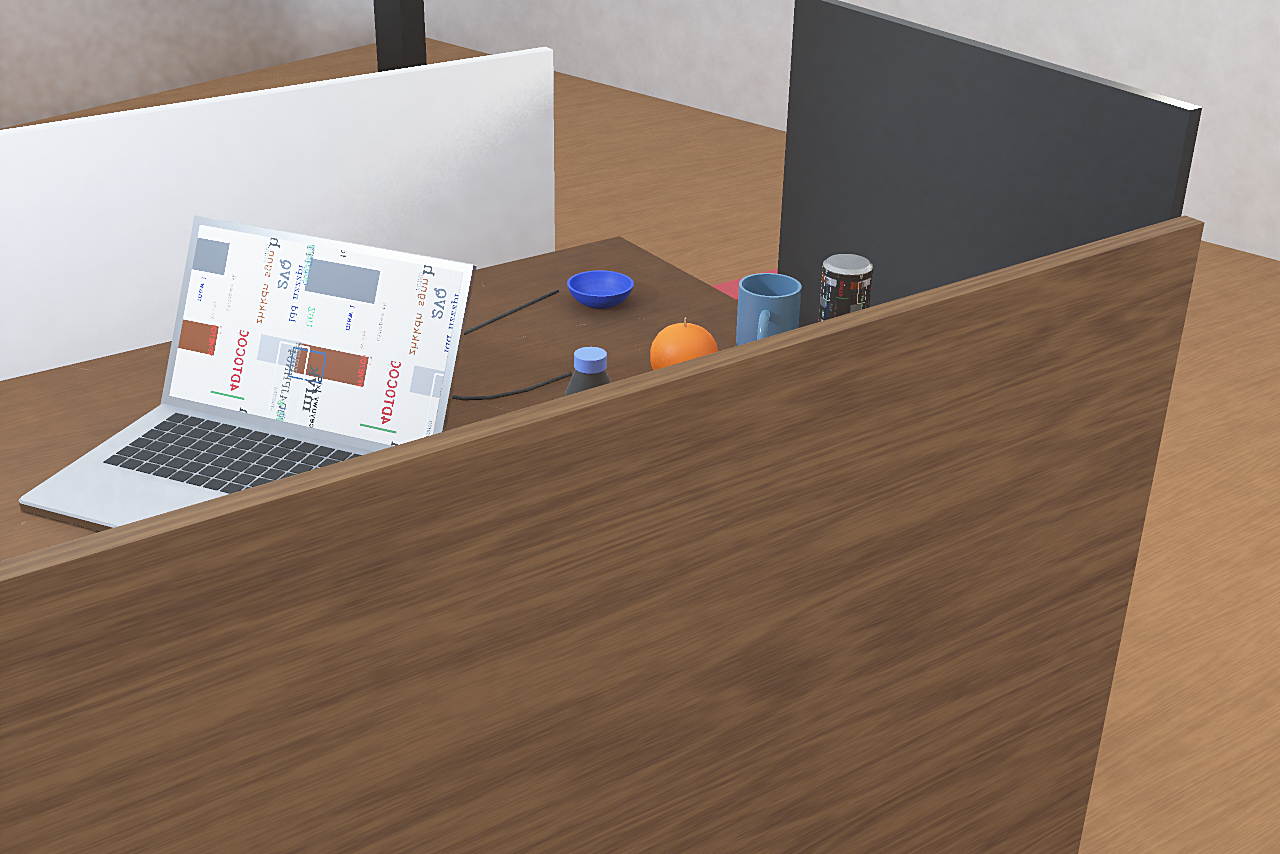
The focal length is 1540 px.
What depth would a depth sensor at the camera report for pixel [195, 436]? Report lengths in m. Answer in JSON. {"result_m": 1.51}
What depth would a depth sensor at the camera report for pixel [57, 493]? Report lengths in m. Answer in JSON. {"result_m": 1.42}
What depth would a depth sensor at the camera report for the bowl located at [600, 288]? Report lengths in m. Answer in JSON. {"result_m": 1.87}
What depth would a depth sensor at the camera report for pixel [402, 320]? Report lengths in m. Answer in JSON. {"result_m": 1.49}
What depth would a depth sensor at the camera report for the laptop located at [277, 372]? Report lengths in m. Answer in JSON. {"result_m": 1.53}
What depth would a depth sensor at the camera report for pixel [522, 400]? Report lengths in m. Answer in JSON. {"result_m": 1.62}
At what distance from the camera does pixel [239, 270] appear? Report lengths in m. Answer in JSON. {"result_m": 1.55}
